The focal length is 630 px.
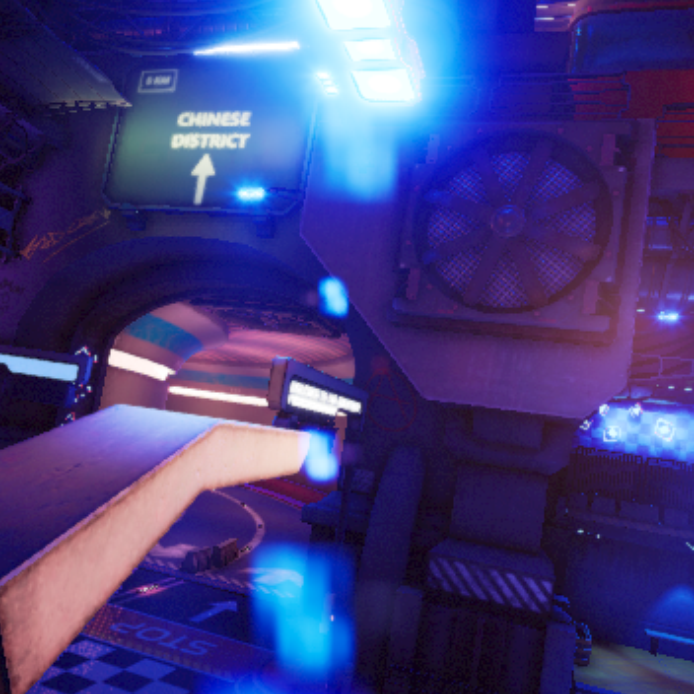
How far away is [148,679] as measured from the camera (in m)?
14.4

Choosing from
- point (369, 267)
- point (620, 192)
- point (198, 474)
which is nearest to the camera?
point (198, 474)

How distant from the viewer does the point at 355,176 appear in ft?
48.3

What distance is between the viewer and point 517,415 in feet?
48.0

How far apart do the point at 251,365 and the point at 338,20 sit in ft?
189

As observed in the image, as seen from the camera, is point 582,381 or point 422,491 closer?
point 582,381

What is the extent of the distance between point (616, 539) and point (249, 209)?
1814 centimetres

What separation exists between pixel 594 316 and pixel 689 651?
697 inches

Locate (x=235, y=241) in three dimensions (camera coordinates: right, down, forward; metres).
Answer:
(-3.76, -3.50, 21.14)

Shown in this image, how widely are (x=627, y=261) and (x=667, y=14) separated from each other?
29.3 meters

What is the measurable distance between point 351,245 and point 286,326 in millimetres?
18005

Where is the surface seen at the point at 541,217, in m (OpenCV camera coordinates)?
(3.81, -2.52, 12.65)

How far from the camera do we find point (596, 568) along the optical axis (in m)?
24.1

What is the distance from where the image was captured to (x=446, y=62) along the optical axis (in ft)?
59.6

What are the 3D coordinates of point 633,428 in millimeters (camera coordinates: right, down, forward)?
(13651, 3955, 30482)

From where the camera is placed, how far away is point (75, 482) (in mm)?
1179

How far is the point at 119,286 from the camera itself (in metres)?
25.3

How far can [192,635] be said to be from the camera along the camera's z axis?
17629mm

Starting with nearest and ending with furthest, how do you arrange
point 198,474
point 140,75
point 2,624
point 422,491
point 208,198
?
point 2,624
point 198,474
point 422,491
point 208,198
point 140,75

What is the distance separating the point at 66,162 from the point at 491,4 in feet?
52.9

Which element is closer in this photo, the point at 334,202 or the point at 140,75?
the point at 334,202

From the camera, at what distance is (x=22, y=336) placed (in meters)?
23.4

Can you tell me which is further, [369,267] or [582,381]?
[369,267]
